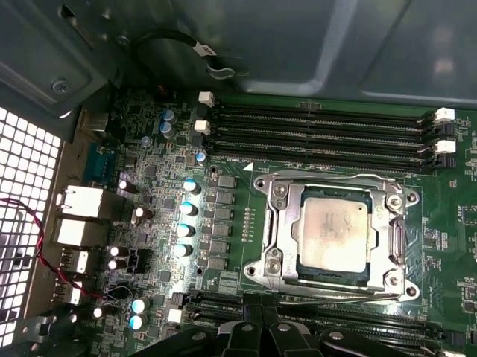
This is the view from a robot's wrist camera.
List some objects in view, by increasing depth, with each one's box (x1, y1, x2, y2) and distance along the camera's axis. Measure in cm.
- cylindrical capacitor: [129, 314, 148, 330]; 17.4 cm
- cylindrical capacitor: [131, 297, 150, 314]; 17.5 cm
- cylindrical capacitor: [93, 303, 115, 318]; 17.9 cm
- cylindrical capacitor: [108, 259, 127, 270]; 18.0 cm
- cylindrical capacitor: [110, 246, 130, 257]; 18.0 cm
- cylindrical capacitor: [173, 244, 192, 257]; 18.1 cm
- black cable: [130, 29, 232, 85]; 18.2 cm
- cylindrical capacitor: [176, 224, 195, 237]; 18.3 cm
- black RAM slot: [215, 105, 432, 129]; 18.3 cm
- cylindrical capacitor: [180, 202, 198, 216]; 18.5 cm
- cylindrical capacitor: [135, 208, 154, 219]; 18.6 cm
- cylindrical capacitor: [183, 178, 200, 194]; 18.8 cm
- cylindrical capacitor: [119, 180, 139, 193]; 18.8 cm
- black RAM slot: [207, 144, 423, 172]; 18.8 cm
- black RAM slot: [216, 118, 421, 144]; 19.1 cm
- cylindrical capacitor: [195, 151, 208, 166]; 19.1 cm
- black RAM slot: [209, 132, 422, 158]; 19.2 cm
- cylindrical capacitor: [159, 122, 175, 139]; 19.8 cm
- cylindrical capacitor: [162, 109, 177, 125]; 20.0 cm
- green computer motherboard: [82, 89, 477, 357]; 20.3 cm

